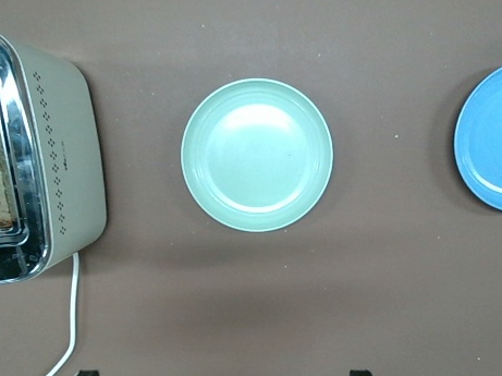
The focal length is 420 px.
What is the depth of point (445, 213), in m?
0.587
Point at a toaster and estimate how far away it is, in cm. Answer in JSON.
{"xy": [8, 153], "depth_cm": 40.0}
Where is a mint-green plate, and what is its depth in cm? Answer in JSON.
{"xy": [257, 154], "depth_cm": 57.1}
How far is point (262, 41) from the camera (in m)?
0.552
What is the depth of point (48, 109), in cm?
43.6
